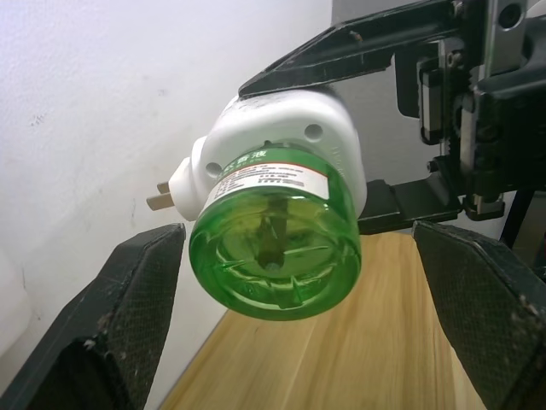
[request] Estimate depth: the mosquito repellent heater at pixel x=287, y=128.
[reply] 100 millimeters.
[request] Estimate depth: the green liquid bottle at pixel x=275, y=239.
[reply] 86 millimeters.
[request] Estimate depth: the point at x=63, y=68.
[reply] 169 millimeters.
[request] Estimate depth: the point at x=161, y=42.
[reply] 230 millimeters.
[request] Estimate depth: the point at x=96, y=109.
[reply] 189 millimeters.
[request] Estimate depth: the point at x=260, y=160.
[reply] 91 millimeters.
